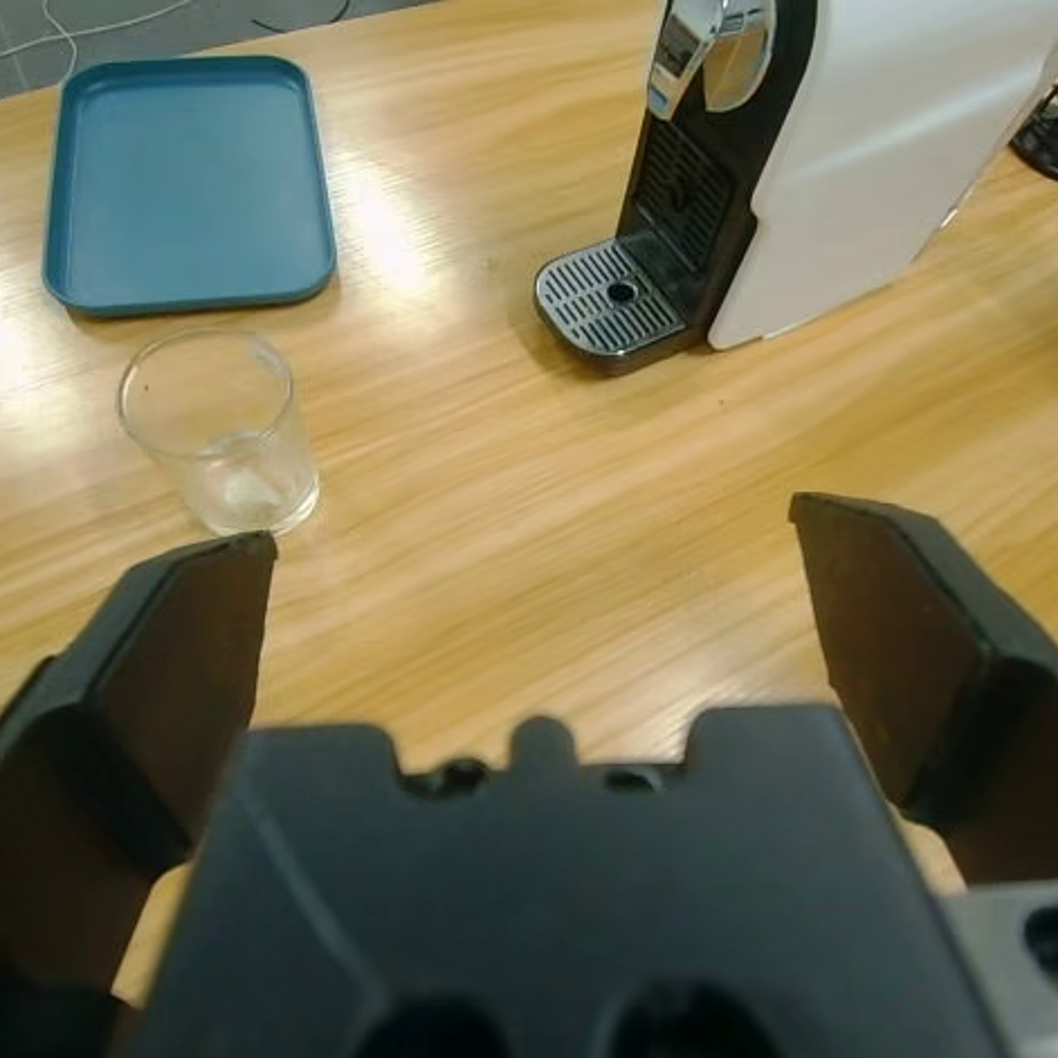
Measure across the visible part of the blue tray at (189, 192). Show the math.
True size ~ 17.2 cm
Opposite edges: (51, 194), (322, 173)
Size in the image = sqrt((322 - 51)**2 + (194 - 173)**2) = 272 px
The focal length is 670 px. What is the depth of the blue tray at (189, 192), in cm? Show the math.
Distance = focal length * true size / size in the image = 670 * 17.2 / 272 = 42.4 cm
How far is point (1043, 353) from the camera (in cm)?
47.3
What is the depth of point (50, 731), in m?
0.070
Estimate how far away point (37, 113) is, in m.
0.457
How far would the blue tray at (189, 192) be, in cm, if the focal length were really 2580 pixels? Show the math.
Distance = focal length * true size / size in the image = 2580 * 17.2 / 272 = 163.1 cm
